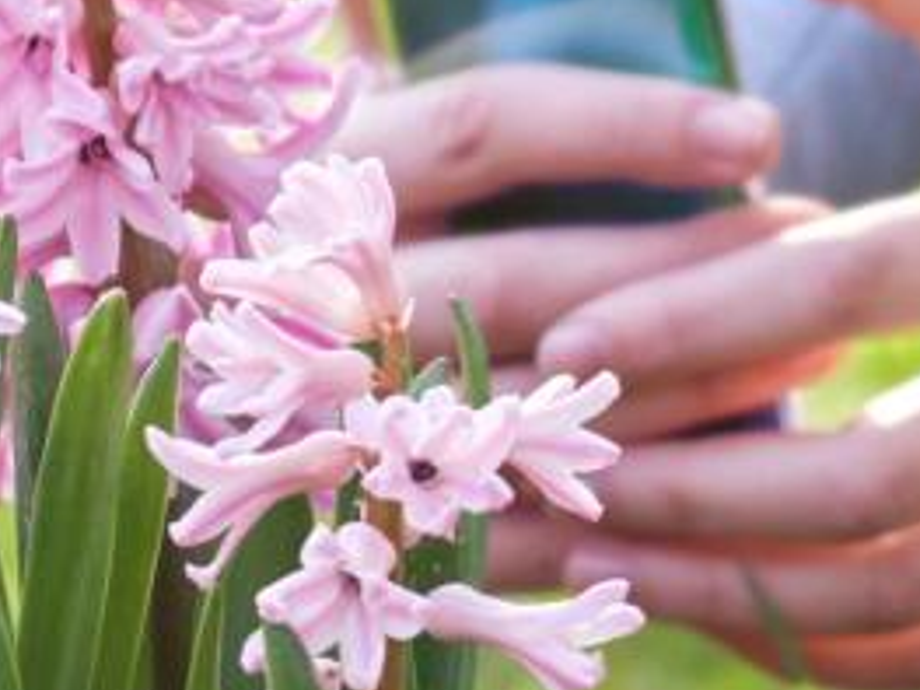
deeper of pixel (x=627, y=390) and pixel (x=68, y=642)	pixel (x=627, y=390)
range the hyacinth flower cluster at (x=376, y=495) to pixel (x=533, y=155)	31 centimeters
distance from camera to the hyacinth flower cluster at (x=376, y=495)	68 centimeters
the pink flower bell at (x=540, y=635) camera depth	69 centimeters
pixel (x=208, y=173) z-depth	76 centimeters
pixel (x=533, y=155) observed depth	99 centimeters
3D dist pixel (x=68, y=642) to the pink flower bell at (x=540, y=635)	7 centimeters
